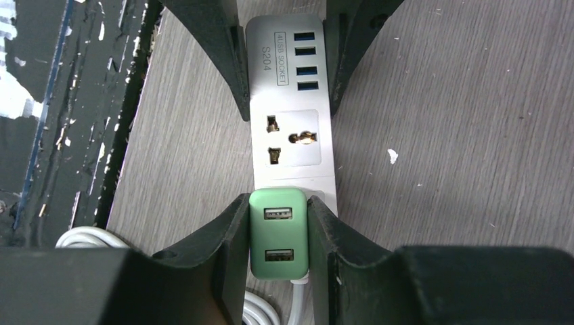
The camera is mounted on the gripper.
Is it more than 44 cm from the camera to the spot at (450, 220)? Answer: No
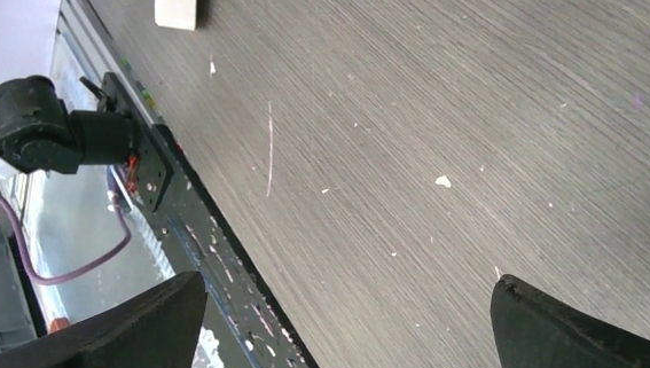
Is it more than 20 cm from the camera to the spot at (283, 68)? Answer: Yes
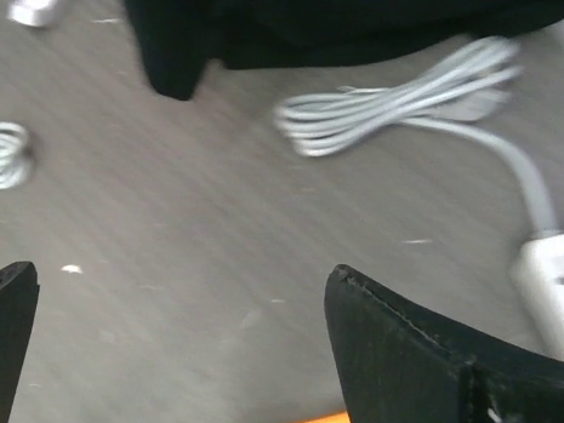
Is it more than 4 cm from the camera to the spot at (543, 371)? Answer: Yes
